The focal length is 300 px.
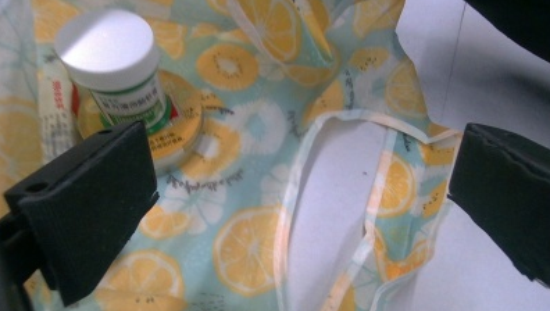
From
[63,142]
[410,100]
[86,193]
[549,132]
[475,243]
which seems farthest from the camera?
[549,132]

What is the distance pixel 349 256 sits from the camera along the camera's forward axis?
17.9 centimetres

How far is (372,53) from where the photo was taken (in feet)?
0.690

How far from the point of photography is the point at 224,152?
0.201 m

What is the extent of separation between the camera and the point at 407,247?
183mm

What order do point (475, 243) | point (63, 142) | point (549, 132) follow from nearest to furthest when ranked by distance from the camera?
point (63, 142), point (475, 243), point (549, 132)

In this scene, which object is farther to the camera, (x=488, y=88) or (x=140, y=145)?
(x=488, y=88)

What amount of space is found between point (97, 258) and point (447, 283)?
0.192 m

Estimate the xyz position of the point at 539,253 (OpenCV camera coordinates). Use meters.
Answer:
(0.056, 0.021, 0.062)

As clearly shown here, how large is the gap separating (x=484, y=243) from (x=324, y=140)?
4.96 inches

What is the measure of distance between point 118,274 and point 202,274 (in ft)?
0.139

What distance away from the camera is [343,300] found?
0.546ft

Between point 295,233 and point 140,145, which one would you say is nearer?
point 140,145

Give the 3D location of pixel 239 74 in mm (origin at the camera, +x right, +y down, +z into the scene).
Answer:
(-27, -63, 237)

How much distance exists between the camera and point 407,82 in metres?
0.216

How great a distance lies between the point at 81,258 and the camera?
2.41 inches

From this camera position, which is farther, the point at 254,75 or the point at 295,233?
the point at 254,75

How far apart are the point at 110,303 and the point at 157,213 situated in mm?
52

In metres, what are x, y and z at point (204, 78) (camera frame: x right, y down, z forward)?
(-0.053, -0.059, 0.231)

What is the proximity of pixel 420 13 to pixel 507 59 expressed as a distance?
0.314ft

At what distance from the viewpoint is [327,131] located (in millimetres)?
222

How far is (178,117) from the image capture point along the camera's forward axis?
18.5cm

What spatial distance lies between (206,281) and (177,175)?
2.62 inches
